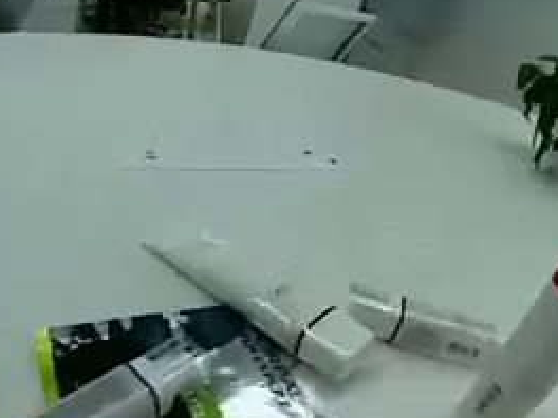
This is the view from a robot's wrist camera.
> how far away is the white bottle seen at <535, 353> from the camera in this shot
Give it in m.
0.211 metres
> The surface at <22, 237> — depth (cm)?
31.8 centimetres
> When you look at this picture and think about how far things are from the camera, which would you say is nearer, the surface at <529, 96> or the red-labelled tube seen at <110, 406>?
the red-labelled tube seen at <110, 406>
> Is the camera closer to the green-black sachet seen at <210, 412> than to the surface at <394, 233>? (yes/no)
yes
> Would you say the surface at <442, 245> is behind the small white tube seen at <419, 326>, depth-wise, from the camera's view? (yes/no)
yes
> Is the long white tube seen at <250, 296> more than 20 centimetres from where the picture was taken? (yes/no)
yes
